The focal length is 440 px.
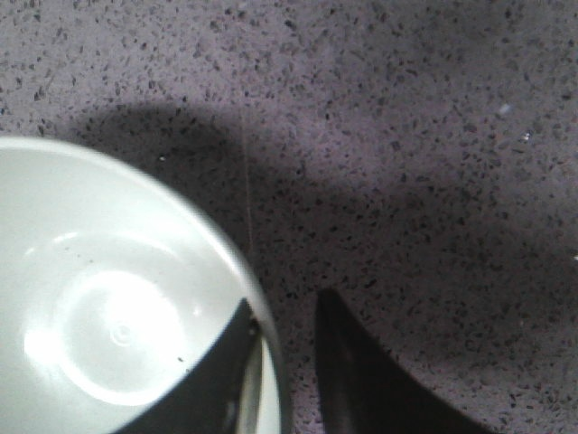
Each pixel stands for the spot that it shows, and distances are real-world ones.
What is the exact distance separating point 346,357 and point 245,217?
0.275 feet

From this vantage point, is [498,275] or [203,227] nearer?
[203,227]

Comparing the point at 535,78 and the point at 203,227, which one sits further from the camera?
the point at 535,78

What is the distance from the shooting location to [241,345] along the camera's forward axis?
0.09 m

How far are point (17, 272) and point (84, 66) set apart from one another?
0.246 feet

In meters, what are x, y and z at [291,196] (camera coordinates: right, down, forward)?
(0.002, -0.003, 0.156)

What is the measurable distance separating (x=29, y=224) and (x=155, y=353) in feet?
0.20

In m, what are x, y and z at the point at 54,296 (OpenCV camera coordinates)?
(-0.080, 0.031, 0.155)

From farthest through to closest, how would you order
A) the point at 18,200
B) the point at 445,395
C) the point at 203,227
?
the point at 445,395 → the point at 18,200 → the point at 203,227

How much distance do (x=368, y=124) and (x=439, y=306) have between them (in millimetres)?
67

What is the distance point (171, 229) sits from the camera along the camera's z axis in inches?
5.45

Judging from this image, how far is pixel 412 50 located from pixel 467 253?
0.07 metres

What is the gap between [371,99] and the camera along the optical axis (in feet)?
0.50

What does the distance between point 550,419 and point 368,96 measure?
0.12 m

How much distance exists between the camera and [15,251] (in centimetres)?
14.8

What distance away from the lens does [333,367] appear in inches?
3.38

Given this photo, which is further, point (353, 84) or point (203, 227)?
point (353, 84)

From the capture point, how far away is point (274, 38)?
153mm

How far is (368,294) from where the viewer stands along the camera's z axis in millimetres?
155

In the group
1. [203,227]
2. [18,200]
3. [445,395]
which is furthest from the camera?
[445,395]

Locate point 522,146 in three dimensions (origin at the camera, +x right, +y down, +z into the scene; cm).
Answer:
(7.8, -2.0, 14.7)

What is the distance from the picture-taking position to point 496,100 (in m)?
0.15

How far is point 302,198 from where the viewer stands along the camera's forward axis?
0.15m
